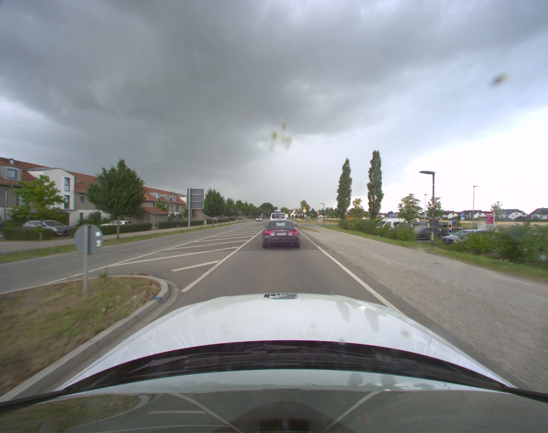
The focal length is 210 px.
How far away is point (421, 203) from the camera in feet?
63.9

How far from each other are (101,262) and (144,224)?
26066mm

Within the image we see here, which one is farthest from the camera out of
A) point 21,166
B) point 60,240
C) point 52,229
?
point 21,166

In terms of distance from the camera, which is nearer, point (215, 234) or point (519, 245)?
point (519, 245)

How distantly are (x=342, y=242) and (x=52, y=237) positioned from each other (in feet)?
87.1

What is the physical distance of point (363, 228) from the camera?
2558 centimetres

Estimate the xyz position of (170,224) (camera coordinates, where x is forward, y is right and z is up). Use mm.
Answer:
(36212, -18098, -1300)

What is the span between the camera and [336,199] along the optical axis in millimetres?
48877

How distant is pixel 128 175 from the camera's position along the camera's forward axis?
1814 centimetres

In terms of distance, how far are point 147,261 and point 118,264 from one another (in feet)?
2.68

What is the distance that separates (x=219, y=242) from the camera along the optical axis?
1248 cm

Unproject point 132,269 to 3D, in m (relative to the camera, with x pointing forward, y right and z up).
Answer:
(6.19, -4.19, -1.55)

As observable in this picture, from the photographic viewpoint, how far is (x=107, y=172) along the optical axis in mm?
17353

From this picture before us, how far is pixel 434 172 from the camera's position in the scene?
34.2ft

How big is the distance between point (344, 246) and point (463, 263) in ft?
15.7

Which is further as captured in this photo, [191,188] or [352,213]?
[352,213]

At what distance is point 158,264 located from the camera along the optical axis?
6.80 m

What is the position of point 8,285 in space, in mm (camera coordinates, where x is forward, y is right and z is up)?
(4958, -6229, -1593)

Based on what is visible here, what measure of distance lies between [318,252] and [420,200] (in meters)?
16.7

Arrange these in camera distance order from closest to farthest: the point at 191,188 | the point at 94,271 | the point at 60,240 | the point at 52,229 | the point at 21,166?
the point at 94,271, the point at 60,240, the point at 52,229, the point at 191,188, the point at 21,166

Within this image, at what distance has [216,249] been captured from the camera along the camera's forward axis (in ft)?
31.6

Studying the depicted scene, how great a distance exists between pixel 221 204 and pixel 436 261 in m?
37.3

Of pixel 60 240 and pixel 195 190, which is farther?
pixel 195 190
